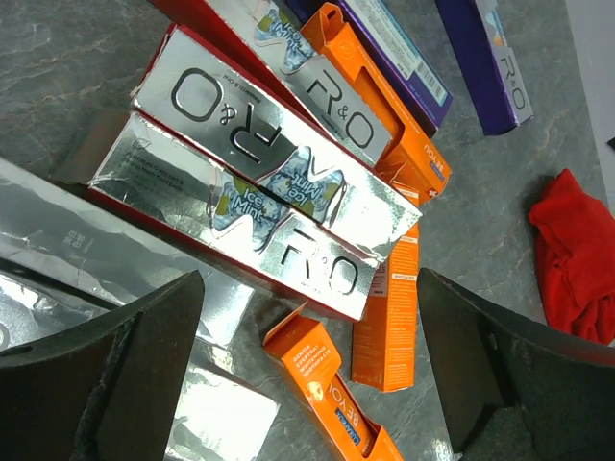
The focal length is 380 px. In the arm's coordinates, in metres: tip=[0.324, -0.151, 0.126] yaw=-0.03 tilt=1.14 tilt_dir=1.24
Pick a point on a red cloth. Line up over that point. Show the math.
Red cloth: pixel (575, 242)
Going straight down, the gripper lands at: (240, 284)
Gap right in the picture ≈ 0.439 m
Gap up in the picture ≈ 0.056 m
Picture right, in the arm's axes = (cos(yaw), sin(yaw)) = (cos(-0.03), sin(-0.03)) = (1.000, -0.030)
Picture up, in the arm's axes = (-sin(yaw), cos(yaw)) = (0.030, 1.000)
Move = gap right * picture right + gap up * picture up = 0.439 * (1.000, -0.030) + 0.056 * (0.030, 1.000) = (0.441, 0.043) m
Target = tip + move = (0.324, -0.151) + (0.441, 0.043) = (0.765, -0.108) m
Length of the move = sqrt(0.441^2 + 0.043^2) = 0.443 m
Lined up before moving (within 0.02 m)? 0.443 >= 0.02, so no
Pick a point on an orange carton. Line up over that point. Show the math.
Orange carton: pixel (413, 162)
Going straight down, the gripper lands at: (240, 284)
Gap right in the picture ≈ 0.157 m
Gap up in the picture ≈ 0.105 m
Picture right, in the arm's axes = (cos(yaw), sin(yaw)) = (cos(-0.03), sin(-0.03)) = (1.000, -0.030)
Picture up, in the arm's axes = (-sin(yaw), cos(yaw)) = (0.030, 1.000)
Move = gap right * picture right + gap up * picture up = 0.157 * (1.000, -0.030) + 0.105 * (0.030, 1.000) = (0.160, 0.100) m
Target = tip + move = (0.324, -0.151) + (0.160, 0.100) = (0.484, -0.051) m
Length of the move = sqrt(0.160^2 + 0.100^2) = 0.189 m
Lined up before moving (within 0.02 m)? 0.189 >= 0.02, so no
